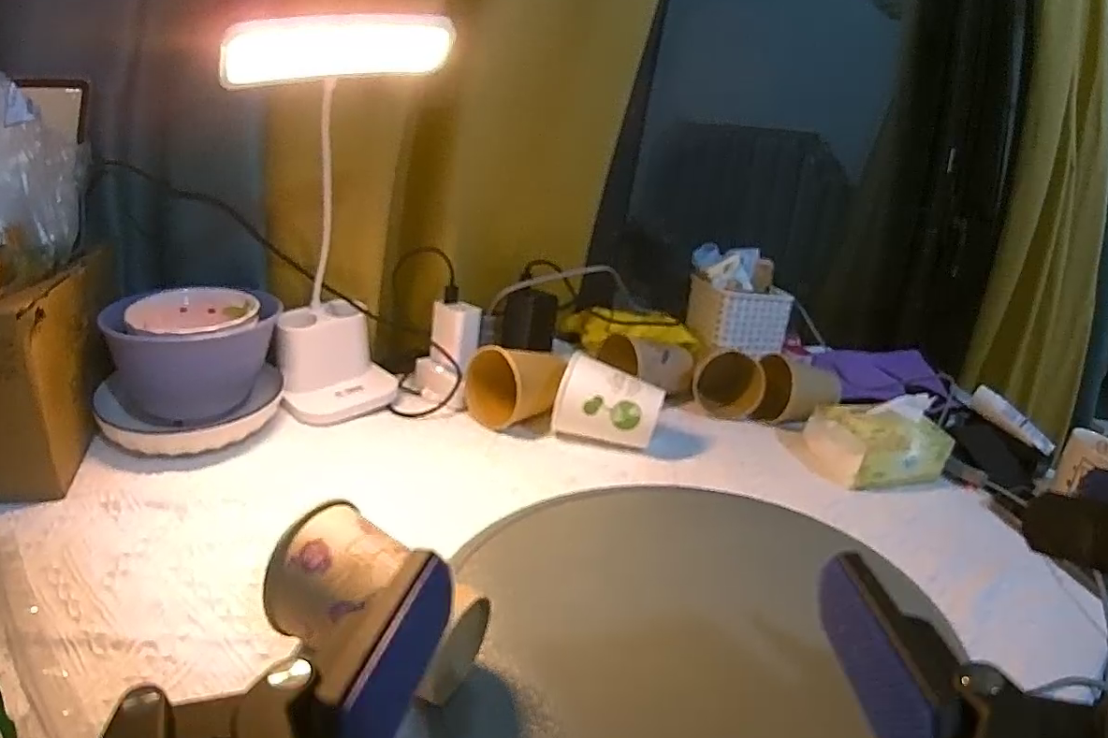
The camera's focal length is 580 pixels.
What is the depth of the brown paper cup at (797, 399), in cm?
59.0
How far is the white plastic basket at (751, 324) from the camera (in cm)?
68.8
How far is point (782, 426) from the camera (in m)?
0.583
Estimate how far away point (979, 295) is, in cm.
104.1
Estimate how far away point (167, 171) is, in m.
0.344
